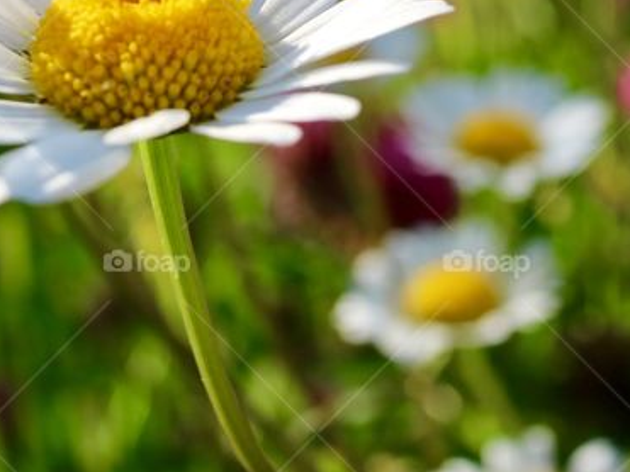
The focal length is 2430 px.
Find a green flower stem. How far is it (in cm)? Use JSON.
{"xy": [213, 350], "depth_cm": 19.0}
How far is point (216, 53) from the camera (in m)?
0.20
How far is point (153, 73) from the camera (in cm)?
19.9
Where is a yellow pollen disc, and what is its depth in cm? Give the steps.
Pixel: (143, 43)
Opposite edges: (29, 55), (258, 34)
Apparent size = √((258 − 29)² + (55 − 34)²) = 230 px
Actual size ≈ 1.9 cm
Distance = focal length × actual size / apparent size = 2430 × 1.9 / 230 = 20.1 cm
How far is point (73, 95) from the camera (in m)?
0.20
